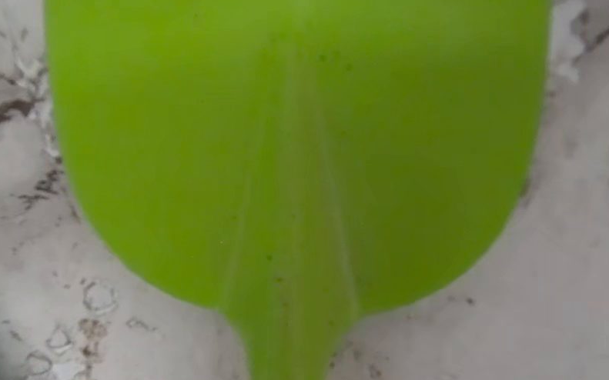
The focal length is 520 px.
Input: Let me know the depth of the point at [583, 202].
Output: 10.0 cm.
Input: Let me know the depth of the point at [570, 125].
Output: 10.0 cm.
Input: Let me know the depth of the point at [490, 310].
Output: 10.1 cm.
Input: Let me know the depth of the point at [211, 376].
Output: 9.9 cm.
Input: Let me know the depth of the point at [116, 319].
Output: 9.8 cm.
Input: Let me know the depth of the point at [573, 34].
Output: 9.9 cm.
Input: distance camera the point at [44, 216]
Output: 9.6 cm.
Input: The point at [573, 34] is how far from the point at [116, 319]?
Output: 9.7 cm.
